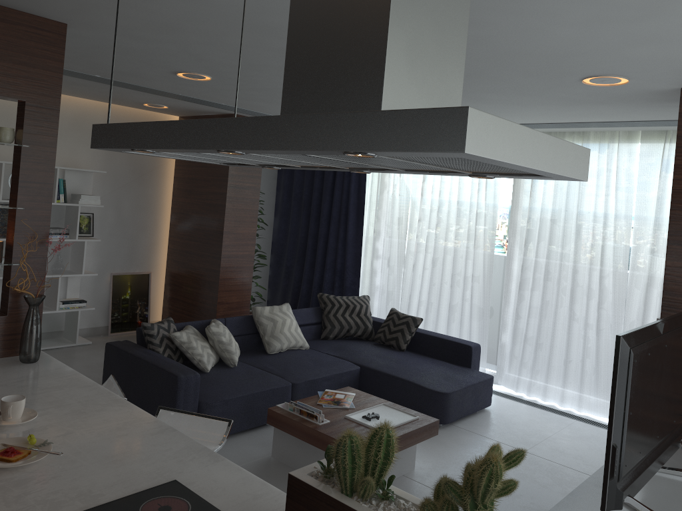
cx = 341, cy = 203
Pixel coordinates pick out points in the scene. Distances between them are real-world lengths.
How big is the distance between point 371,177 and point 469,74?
12.0 feet

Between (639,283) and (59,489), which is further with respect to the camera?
(639,283)

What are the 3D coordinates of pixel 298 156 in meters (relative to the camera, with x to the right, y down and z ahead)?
(-0.08, -0.09, 1.13)

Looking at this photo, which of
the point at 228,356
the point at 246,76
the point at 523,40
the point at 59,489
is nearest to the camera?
the point at 59,489

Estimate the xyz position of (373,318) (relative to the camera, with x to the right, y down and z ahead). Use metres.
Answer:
(0.35, 1.23, 6.25)

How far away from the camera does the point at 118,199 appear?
260 inches

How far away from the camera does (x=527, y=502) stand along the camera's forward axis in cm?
356

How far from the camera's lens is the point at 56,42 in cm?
315

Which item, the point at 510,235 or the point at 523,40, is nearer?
the point at 523,40

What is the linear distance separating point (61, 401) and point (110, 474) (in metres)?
0.74

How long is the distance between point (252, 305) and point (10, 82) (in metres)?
5.40

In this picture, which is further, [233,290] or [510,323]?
[233,290]

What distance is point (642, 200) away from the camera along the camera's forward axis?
5062mm

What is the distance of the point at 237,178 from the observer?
250 inches

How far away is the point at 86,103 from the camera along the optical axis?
20.5 ft

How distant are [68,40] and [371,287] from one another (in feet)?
14.7

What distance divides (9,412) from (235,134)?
183 cm

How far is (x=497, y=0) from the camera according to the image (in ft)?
7.47

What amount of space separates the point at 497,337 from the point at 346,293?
1.93m

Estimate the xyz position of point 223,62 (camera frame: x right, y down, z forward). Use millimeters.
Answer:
(-759, -910, 3798)

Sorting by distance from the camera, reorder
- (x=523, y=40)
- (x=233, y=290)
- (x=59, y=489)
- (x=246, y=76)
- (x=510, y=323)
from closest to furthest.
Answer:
(x=59, y=489) < (x=523, y=40) < (x=246, y=76) < (x=510, y=323) < (x=233, y=290)

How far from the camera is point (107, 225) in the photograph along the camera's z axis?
6.51 m

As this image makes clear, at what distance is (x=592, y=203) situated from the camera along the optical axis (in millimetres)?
5384
